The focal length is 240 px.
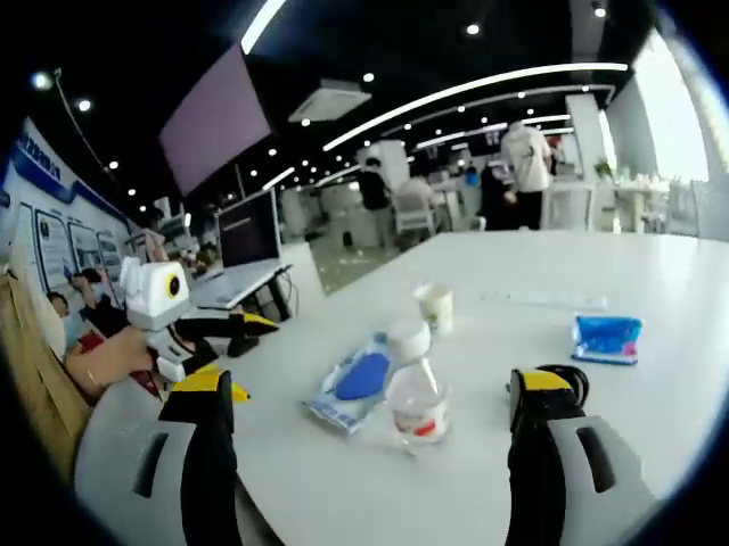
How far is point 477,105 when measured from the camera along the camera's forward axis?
3973 mm

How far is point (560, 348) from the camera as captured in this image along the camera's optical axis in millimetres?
274

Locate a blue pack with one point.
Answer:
[605, 338]

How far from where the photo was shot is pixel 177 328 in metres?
0.21

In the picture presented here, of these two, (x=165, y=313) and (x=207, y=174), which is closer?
(x=165, y=313)

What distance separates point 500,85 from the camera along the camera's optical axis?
10.206ft

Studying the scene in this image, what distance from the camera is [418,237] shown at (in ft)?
10.49

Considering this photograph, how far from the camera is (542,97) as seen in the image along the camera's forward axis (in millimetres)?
3172

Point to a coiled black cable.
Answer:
[584, 382]

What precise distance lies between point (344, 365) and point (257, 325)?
185 mm

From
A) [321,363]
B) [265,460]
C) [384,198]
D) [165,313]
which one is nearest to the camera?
[165,313]

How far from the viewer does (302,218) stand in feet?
16.88

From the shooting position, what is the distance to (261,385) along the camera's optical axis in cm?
38.9

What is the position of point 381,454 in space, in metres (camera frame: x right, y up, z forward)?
(0.014, -0.218, 0.221)

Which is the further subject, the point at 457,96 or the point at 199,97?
the point at 457,96

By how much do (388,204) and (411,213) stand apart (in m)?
0.59

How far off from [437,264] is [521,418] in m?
0.75

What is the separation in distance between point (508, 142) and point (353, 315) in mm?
2442

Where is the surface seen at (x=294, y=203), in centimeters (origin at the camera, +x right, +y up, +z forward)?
(-166.3, 145.9, 506.4)
